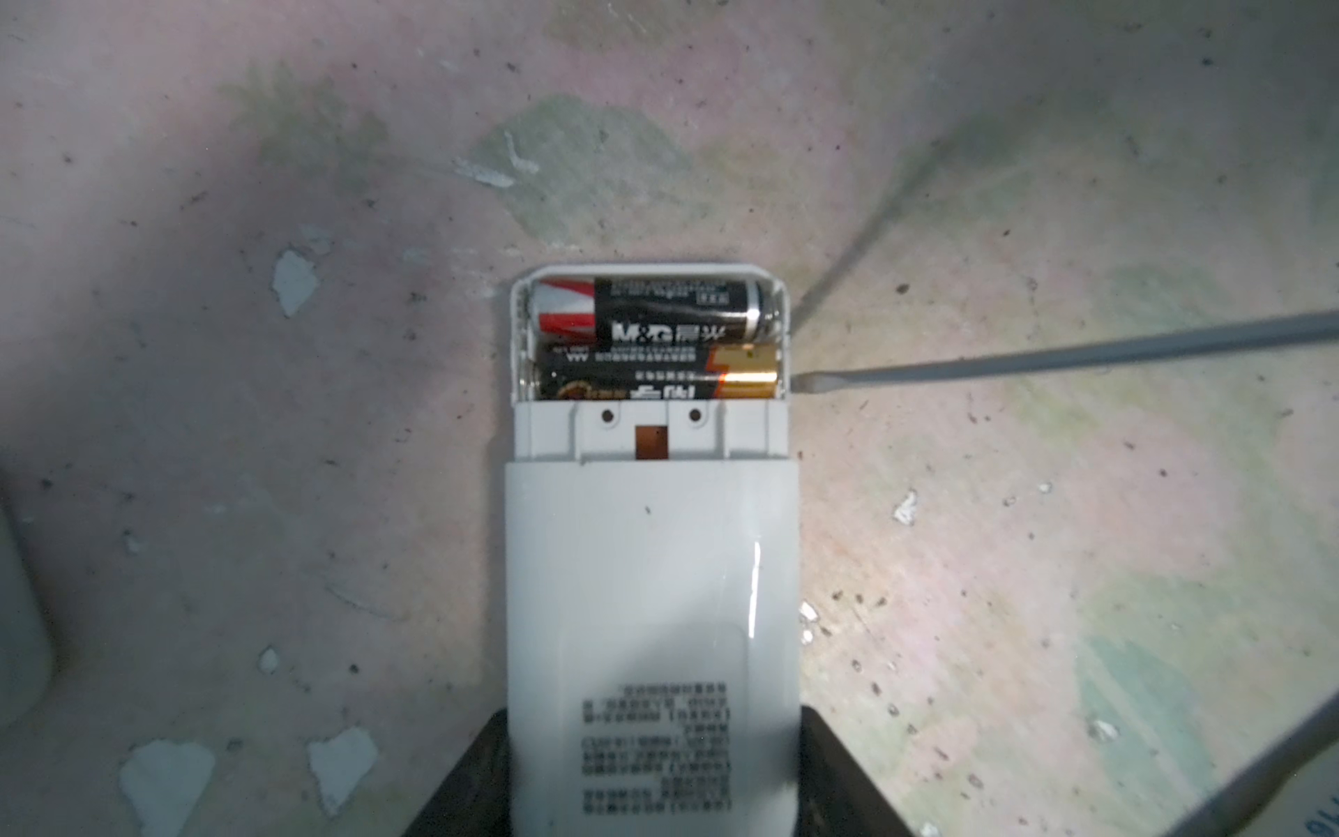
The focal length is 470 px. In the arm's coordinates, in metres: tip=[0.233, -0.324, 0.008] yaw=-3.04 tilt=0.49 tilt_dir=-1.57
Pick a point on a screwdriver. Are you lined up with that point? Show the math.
Screwdriver: pixel (1016, 365)
Going straight down, the gripper lands at: (646, 729)
Offset right in the image ≈ 0.081 m
Offset up in the image ≈ 0.070 m
Image right, in the arm's axes = (cos(yaw), sin(yaw)) = (cos(-3.04), sin(-3.04)) = (-0.995, -0.101)
Image up, in the arm's axes = (-sin(yaw), cos(yaw)) = (0.101, -0.995)
Move = offset right × image right + offset up × image up = 0.081 × (-0.995, -0.101) + 0.070 × (0.101, -0.995) = (-0.074, -0.078) m
Goal = tip + move = (0.233, -0.324) + (-0.074, -0.078) = (0.159, -0.402) m
Length of the move = √((-0.074)² + (-0.078)²) = 0.108 m
Lined up (within 0.02 m)? 0.108 ≥ 0.02, so no
